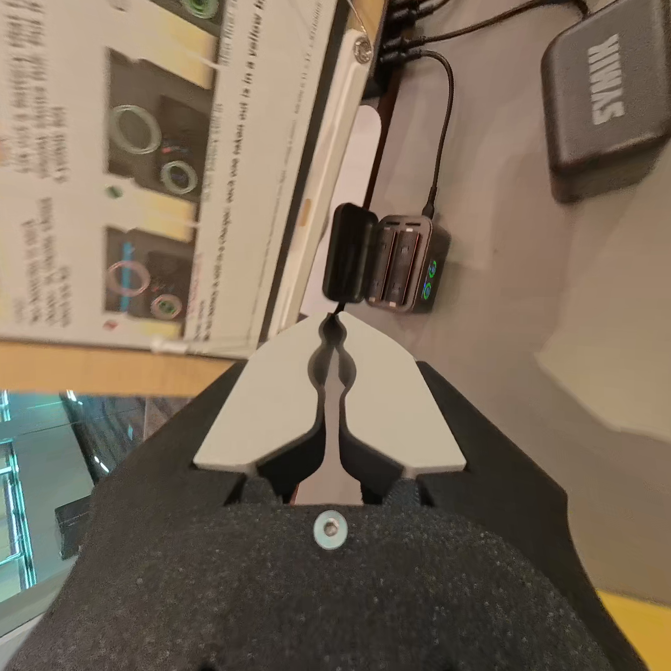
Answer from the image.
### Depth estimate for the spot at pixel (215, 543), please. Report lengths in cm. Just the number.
4.7

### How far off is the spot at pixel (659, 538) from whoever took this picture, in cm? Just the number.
17.8

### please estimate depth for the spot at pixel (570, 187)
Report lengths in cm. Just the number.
16.7

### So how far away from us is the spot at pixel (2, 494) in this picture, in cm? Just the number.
368.5

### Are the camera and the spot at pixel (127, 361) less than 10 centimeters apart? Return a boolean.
False

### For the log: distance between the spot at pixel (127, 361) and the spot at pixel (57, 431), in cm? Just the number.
620.2

